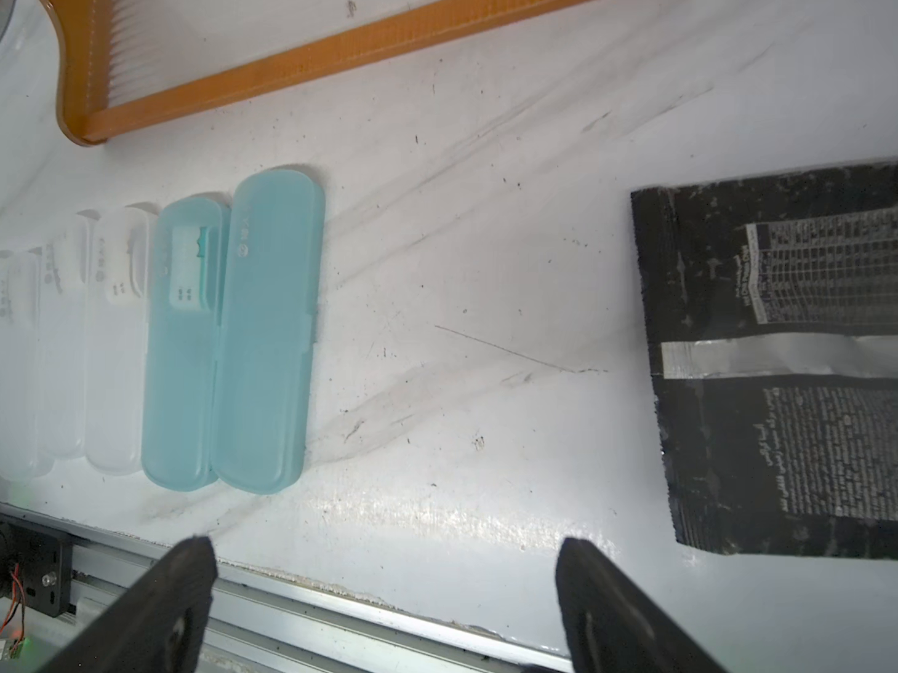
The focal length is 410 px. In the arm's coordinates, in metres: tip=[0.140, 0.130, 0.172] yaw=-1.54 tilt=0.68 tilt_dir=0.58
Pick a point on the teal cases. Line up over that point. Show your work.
Teal cases: pixel (257, 340)
Where the gripper would land: (498, 447)
Gap right in the image ≈ -0.165 m
Gap up in the image ≈ 0.061 m
Image right, in the arm's axes = (cos(yaw), sin(yaw)) = (cos(-1.54), sin(-1.54)) = (0.031, -1.000)
Image up, in the arm's axes = (-sin(yaw), cos(yaw)) = (1.000, 0.031)
Move = gap right × image right + gap up × image up = -0.165 × (0.031, -1.000) + 0.061 × (1.000, 0.031) = (0.056, 0.167) m
New position = tip + move = (0.140, 0.130) + (0.056, 0.167) = (0.196, 0.297) m
Length of the move = √(0.056² + 0.167²) = 0.176 m
Lined up before the move (within 0.02 m)? 0.176 ≥ 0.02, so no
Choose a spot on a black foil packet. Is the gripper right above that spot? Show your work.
Black foil packet: pixel (820, 366)
Where the gripper would land: (498, 447)
Gap right in the image ≈ 0.137 m
Gap up in the image ≈ 0.045 m
Image right, in the arm's axes = (cos(yaw), sin(yaw)) = (cos(-1.54), sin(-1.54)) = (0.031, -1.000)
Image up, in the arm's axes = (-sin(yaw), cos(yaw)) = (1.000, 0.031)
Move = gap right × image right + gap up × image up = 0.137 × (0.031, -1.000) + 0.045 × (1.000, 0.031) = (0.049, -0.136) m
New position = tip + move = (0.140, 0.130) + (0.049, -0.136) = (0.189, -0.006) m
Length of the move = √(0.049² + (-0.136)²) = 0.145 m
Lined up (within 0.02 m)? 0.145 ≥ 0.02, so no
